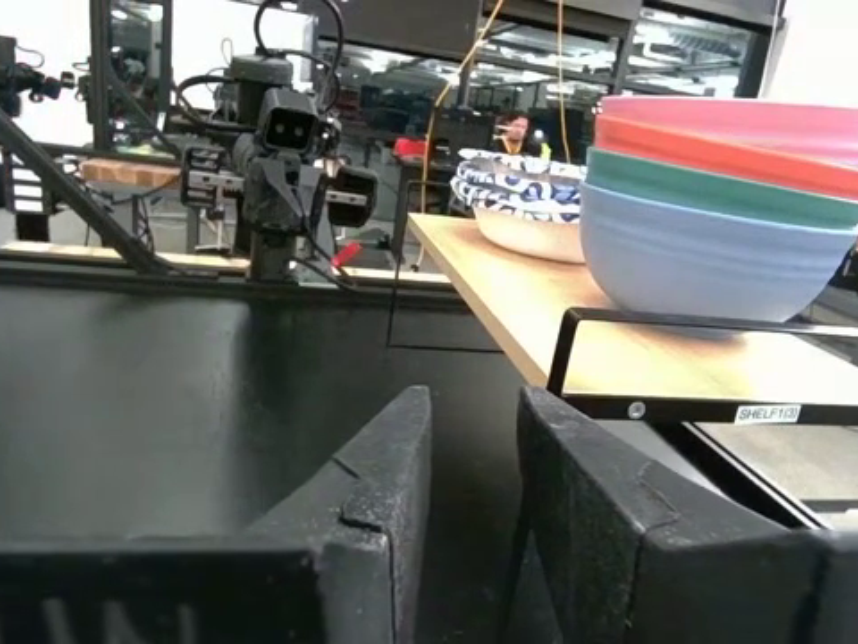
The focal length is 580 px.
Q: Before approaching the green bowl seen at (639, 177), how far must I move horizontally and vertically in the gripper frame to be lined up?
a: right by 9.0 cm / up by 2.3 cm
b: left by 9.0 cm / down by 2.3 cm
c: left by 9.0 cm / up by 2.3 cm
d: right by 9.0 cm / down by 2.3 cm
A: a
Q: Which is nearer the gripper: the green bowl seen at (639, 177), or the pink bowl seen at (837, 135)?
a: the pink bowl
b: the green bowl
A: b
